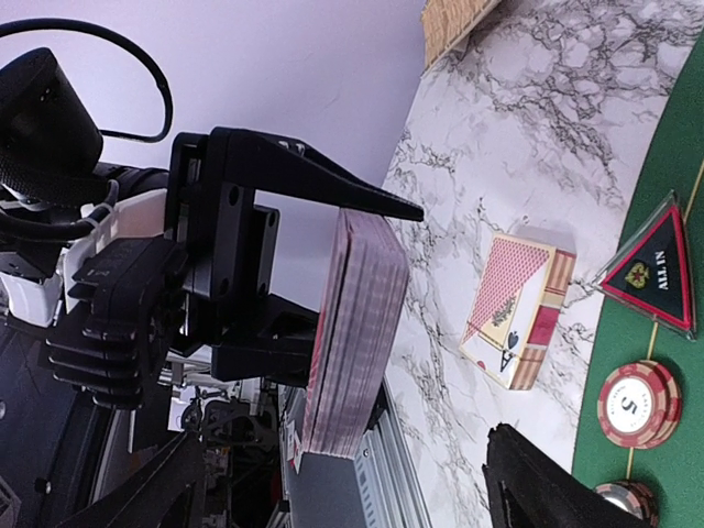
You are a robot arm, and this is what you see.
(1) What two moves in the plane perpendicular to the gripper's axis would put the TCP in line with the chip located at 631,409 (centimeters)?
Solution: Move the gripper 13.2 cm right and 3.1 cm down.
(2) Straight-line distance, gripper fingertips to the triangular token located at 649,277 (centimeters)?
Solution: Distance is 16.0 cm.
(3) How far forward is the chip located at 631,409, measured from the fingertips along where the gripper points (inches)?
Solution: 1.0 in forward.
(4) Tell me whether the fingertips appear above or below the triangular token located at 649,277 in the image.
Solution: The fingertips appear below the triangular token located at 649,277 in the image.
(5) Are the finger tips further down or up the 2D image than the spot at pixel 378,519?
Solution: In the 2D image, the finger tips appear further up.
